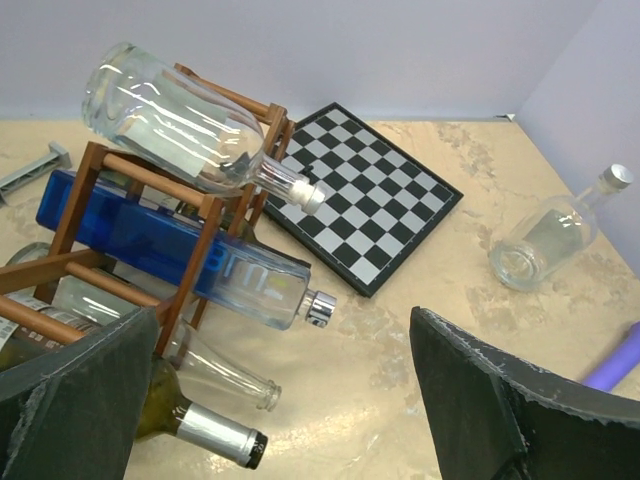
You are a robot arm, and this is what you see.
estimated depth of the spot at pixel [459, 121]:
99.1 cm
estimated depth of the spot at pixel [628, 27]:
82.6 cm
estimated depth of the spot at pixel [549, 349]:
66.8 cm
estimated depth of the spot at pixel [423, 35]:
81.1 cm
estimated depth of the spot at pixel [478, 304]:
68.3 cm
